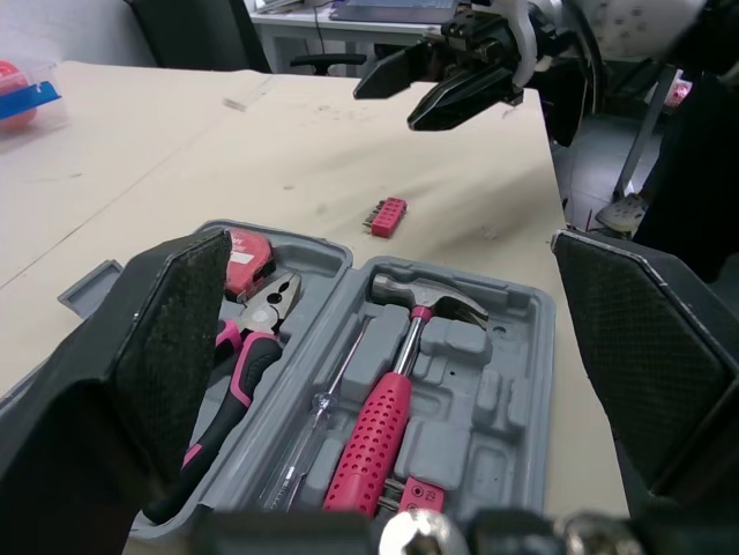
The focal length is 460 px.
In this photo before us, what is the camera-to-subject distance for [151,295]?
0.065 metres

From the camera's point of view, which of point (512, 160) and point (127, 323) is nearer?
point (127, 323)

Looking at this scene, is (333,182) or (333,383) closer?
(333,383)

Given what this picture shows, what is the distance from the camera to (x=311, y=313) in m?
0.259

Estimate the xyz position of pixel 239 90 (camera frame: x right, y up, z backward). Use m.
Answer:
(-0.195, 0.278, -0.669)

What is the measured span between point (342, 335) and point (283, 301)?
4.6 cm

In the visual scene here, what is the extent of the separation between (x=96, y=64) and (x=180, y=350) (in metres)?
0.985

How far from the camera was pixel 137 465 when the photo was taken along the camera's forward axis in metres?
0.064

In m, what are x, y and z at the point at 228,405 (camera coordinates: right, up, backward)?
(-0.067, -0.061, -0.213)

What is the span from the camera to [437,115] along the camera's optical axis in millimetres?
285

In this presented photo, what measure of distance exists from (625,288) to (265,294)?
0.743ft

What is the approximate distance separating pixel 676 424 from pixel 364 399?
17.3 cm

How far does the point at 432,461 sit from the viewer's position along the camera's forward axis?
7.49 inches

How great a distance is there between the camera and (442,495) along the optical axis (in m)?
0.181

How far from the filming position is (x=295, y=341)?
0.794 ft

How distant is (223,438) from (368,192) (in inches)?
10.52

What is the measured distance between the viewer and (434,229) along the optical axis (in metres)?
0.365

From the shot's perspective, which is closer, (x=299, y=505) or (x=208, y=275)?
(x=208, y=275)

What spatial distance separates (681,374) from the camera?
6.1cm

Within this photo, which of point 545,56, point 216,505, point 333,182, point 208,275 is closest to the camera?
point 208,275

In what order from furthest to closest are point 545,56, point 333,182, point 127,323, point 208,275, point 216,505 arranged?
point 333,182 > point 545,56 > point 216,505 > point 208,275 > point 127,323

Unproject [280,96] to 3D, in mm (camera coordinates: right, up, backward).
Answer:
(-128, 257, -640)

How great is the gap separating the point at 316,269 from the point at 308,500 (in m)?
0.159
